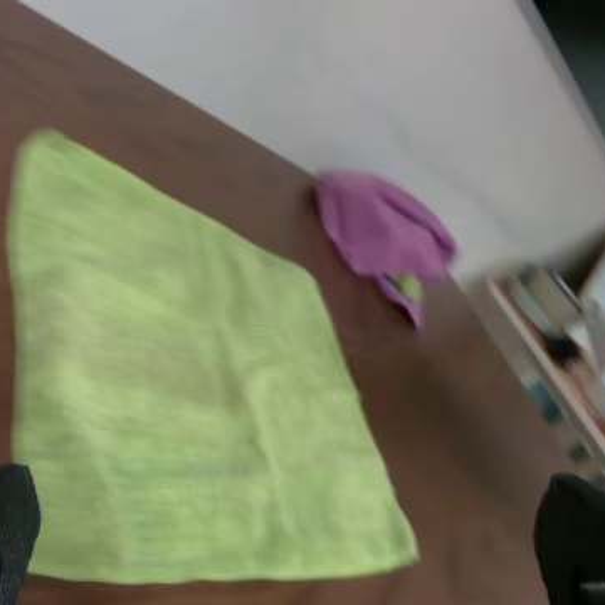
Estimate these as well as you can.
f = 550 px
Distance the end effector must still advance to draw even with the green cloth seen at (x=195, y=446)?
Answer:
17.1 centimeters
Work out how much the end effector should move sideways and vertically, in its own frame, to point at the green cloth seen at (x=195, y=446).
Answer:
4.9 centimeters to the left / 13.6 centimeters down
